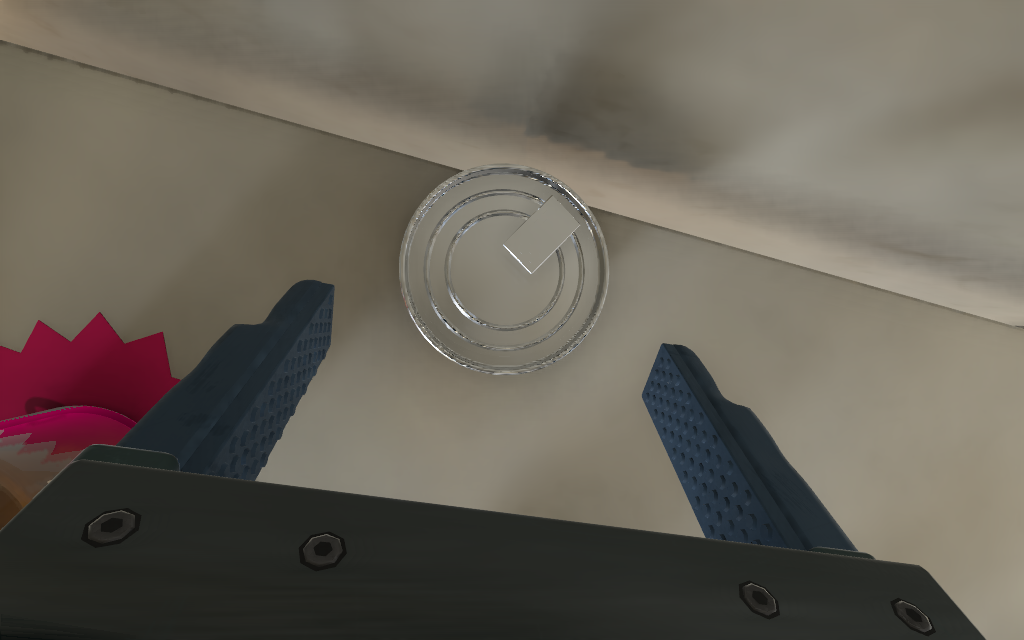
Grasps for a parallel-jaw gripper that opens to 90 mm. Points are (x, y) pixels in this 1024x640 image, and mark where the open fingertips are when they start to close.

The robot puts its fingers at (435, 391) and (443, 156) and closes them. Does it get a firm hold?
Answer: Yes

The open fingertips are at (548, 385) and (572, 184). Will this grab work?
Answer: Yes

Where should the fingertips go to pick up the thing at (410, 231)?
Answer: [[425, 182], [565, 367]]

